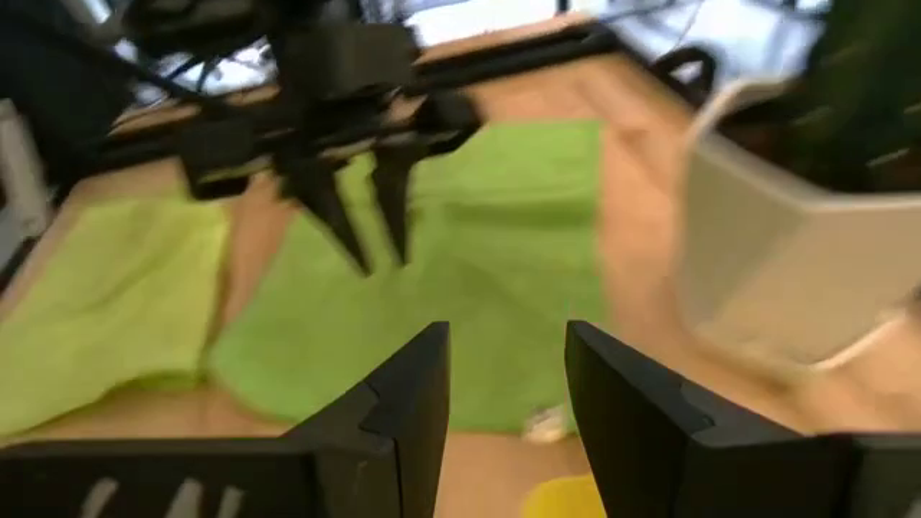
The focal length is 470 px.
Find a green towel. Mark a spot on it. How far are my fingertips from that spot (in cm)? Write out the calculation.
Where the fingertips would meet: at (507, 340), depth ≈ 10.9 cm
Green towel: at (500, 275), depth ≈ 34.3 cm
Forward = object depth - fingertip depth = 34.3 - 10.9 = 23.4 cm
Right of the fingertips ≈ 1.7 cm
Down from the fingertips ≈ -0.8 cm
Straight-line distance = √(forward² + right² + down²) = √(23.4² + 1.7² + (-0.8)²) = 23.5 cm
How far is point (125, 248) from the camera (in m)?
0.41
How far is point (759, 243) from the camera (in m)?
0.23
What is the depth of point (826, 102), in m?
0.21
